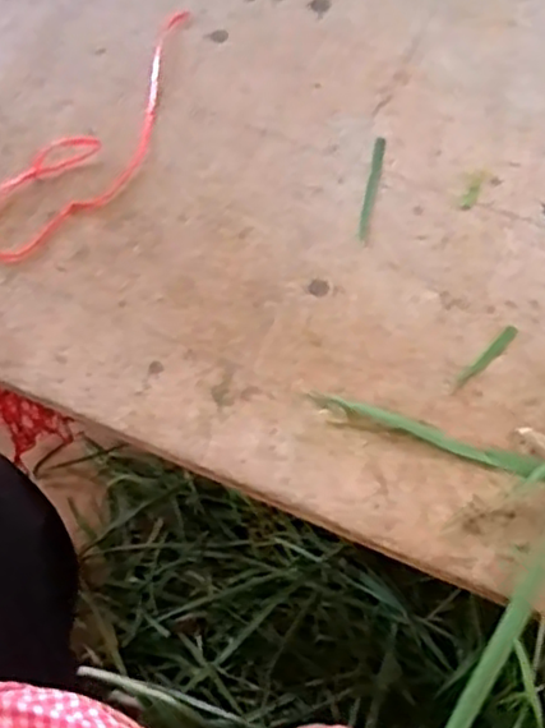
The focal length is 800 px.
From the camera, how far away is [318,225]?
45.9cm

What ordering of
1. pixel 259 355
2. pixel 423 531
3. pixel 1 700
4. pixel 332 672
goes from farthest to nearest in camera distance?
pixel 332 672 > pixel 259 355 > pixel 423 531 > pixel 1 700

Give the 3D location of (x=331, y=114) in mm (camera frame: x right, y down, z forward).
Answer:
(33, -145, 497)

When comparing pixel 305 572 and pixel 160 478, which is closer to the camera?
pixel 305 572

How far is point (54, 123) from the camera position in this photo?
19.11 inches

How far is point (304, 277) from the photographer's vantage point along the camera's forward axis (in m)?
0.442

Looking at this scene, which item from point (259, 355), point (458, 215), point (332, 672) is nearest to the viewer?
point (259, 355)

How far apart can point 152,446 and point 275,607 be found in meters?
0.287

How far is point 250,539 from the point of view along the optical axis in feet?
2.290

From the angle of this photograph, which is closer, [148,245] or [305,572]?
[148,245]

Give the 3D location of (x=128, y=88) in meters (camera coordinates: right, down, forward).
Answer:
(-0.089, -0.165, 0.501)

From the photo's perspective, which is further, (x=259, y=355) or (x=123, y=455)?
(x=123, y=455)

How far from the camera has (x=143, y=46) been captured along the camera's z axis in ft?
1.696

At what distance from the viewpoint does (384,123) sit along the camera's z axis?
49.8 centimetres

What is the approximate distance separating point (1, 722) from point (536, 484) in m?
0.262

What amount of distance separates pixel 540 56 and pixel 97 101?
0.268 metres

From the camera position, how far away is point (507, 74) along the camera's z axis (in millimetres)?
517

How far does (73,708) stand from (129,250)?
24.6 cm

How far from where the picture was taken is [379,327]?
0.428m

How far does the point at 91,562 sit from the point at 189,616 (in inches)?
5.02

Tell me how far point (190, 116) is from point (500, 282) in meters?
0.207

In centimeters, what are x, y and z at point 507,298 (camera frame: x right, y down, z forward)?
(12.2, -3.3, 43.8)

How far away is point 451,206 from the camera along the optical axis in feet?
1.539
